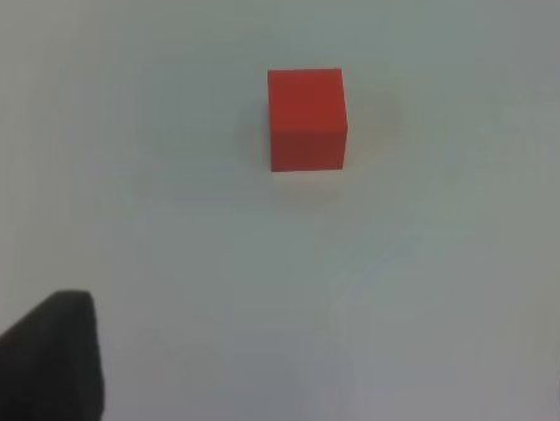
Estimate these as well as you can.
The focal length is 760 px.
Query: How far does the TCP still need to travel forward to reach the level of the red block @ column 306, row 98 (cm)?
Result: roughly 25.9cm
